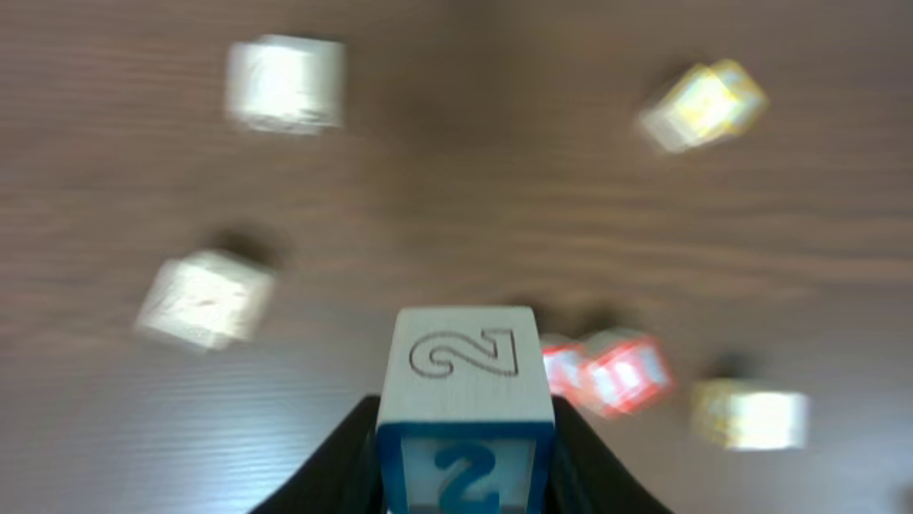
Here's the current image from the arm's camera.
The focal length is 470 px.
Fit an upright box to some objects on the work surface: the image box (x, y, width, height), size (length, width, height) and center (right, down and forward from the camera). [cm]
1. white block: [137, 251, 137, 99]; [5.0, 4.3, 3.2]; [-11.4, 1.9, 20.3] cm
2. white block: [227, 36, 117, 98]; [5.4, 5.3, 3.1]; [-8.1, -8.2, 21.4] cm
3. yellow and white block: [641, 60, 126, 93]; [10.1, 4.4, 3.2]; [14.7, -8.7, 26.1] cm
4. yellow and white block: [693, 378, 114, 73]; [8.0, 3.7, 3.1]; [18.2, 9.4, 26.2] cm

